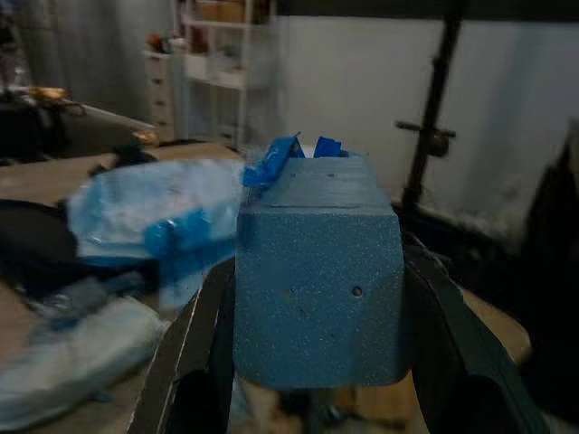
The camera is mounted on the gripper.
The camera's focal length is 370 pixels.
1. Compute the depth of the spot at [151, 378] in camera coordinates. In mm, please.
67 mm
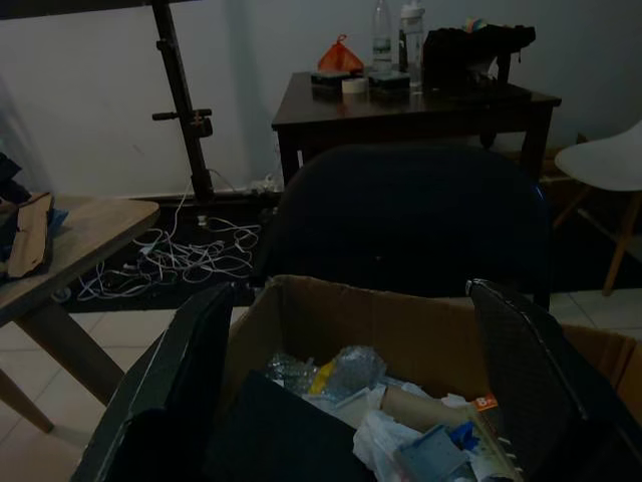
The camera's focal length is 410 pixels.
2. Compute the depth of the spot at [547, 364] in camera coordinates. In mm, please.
75 mm
